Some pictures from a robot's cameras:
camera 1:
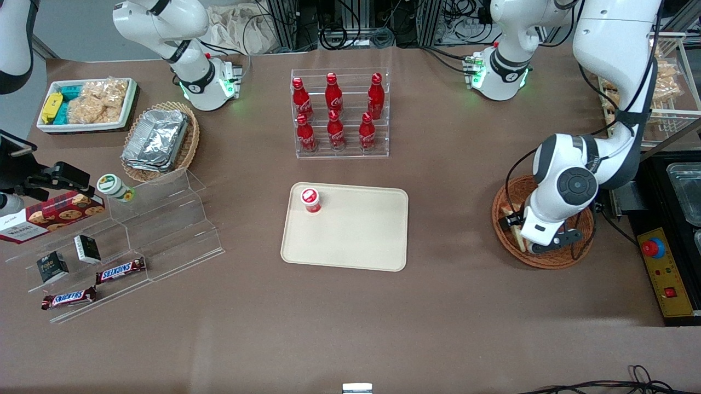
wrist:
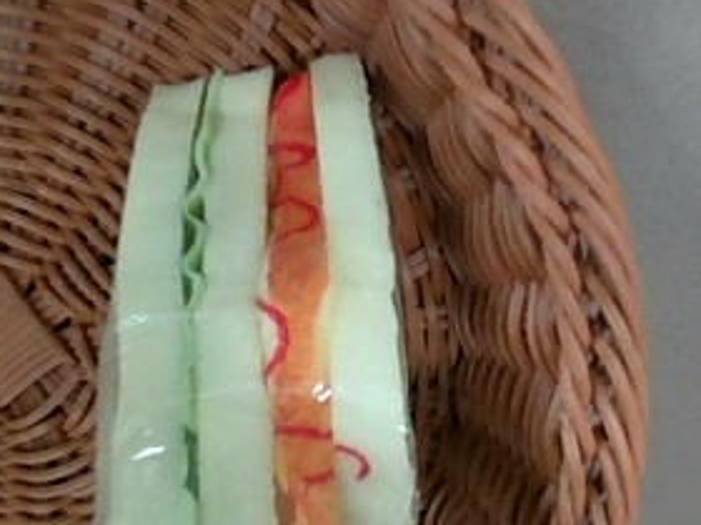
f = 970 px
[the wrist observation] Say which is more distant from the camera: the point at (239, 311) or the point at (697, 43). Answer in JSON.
{"result": "point at (697, 43)"}

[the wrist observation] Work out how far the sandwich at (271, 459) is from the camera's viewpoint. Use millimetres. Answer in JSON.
{"result_mm": 146}

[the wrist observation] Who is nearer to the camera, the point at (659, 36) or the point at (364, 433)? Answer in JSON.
{"result": "point at (364, 433)"}

